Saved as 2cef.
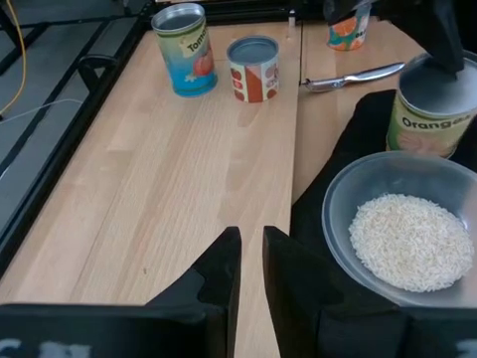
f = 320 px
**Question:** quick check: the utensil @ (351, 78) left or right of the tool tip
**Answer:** I'm going with right.

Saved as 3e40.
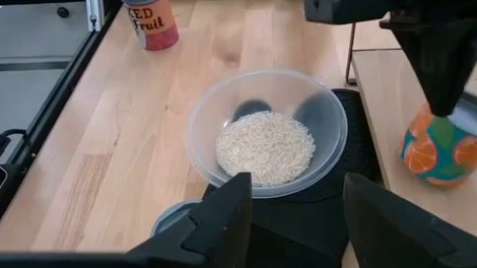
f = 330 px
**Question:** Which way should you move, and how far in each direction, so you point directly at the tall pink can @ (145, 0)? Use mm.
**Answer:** You'd go 182 millimeters left and 73 millimeters up.

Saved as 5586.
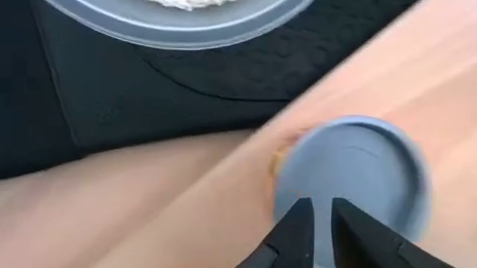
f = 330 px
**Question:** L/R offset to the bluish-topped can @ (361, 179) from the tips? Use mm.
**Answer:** Maybe 19 millimeters right.

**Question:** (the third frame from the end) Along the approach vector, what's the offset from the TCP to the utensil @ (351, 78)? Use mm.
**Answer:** 403 millimeters forward.

